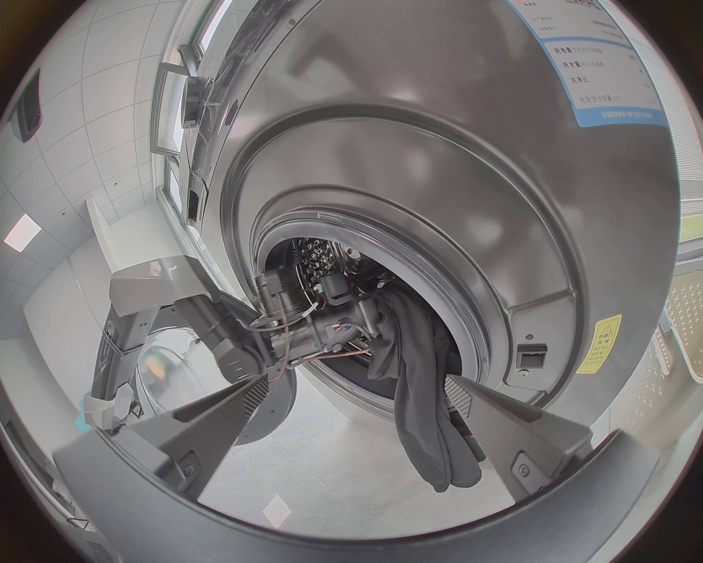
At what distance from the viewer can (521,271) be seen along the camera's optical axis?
0.080 m

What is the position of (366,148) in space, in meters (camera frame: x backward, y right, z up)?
(-0.090, 0.008, 0.071)

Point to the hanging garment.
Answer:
(424, 411)

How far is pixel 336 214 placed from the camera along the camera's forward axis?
127 mm

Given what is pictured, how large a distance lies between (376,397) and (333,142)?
0.372m

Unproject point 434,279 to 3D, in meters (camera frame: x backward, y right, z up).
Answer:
(-0.115, 0.052, 0.002)

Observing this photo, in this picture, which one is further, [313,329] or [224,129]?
[313,329]

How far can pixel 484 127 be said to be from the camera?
0.053 metres

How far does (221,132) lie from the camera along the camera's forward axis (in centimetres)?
12.4

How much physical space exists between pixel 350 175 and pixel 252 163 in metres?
0.100

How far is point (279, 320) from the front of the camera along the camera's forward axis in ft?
0.706

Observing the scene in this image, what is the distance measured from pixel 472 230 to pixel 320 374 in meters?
0.407

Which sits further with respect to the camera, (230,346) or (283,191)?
(230,346)

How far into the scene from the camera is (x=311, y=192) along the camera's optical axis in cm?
13.2

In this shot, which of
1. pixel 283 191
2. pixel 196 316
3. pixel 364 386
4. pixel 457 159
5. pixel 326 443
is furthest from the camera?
pixel 326 443

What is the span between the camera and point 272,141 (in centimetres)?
11.4

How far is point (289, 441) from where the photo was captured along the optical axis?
0.592 m

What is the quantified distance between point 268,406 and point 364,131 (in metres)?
0.496
